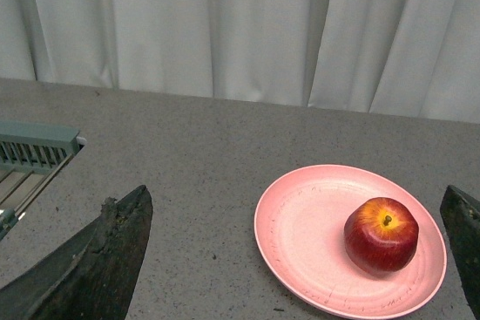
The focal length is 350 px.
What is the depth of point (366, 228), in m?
0.367
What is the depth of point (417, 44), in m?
0.622
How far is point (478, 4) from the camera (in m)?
0.589
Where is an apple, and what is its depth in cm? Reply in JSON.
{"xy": [381, 235], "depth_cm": 36.0}
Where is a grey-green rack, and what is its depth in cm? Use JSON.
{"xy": [25, 146], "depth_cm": 61.7}
